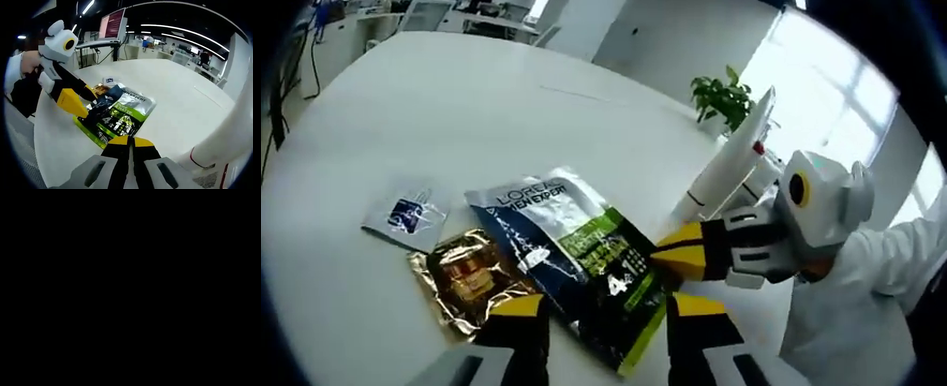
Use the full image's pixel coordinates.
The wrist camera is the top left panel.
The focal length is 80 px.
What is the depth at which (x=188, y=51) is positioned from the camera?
10.844 ft

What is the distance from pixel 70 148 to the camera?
87 mm

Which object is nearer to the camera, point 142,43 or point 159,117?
point 159,117

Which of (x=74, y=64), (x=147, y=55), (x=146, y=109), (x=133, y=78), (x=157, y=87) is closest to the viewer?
(x=146, y=109)

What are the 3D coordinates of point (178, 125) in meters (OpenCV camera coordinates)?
(0.097, 0.056, 0.145)

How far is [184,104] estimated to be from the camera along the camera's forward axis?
0.670 ft

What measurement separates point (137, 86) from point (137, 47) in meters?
3.064

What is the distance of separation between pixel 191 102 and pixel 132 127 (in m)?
0.209

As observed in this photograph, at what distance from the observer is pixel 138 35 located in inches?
163.88

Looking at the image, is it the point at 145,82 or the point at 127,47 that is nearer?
the point at 145,82

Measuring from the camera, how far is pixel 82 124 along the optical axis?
125mm

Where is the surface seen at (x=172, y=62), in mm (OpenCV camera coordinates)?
(449, -391, 767)

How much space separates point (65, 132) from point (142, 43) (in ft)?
10.331

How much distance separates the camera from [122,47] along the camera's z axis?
3.131m

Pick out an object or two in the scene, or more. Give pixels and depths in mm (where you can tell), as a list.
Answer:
- white tube (229, 134)
- pouch (118, 114): 153 mm

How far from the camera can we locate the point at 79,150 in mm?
89

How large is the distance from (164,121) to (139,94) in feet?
0.315

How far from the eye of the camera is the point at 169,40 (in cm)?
383.4
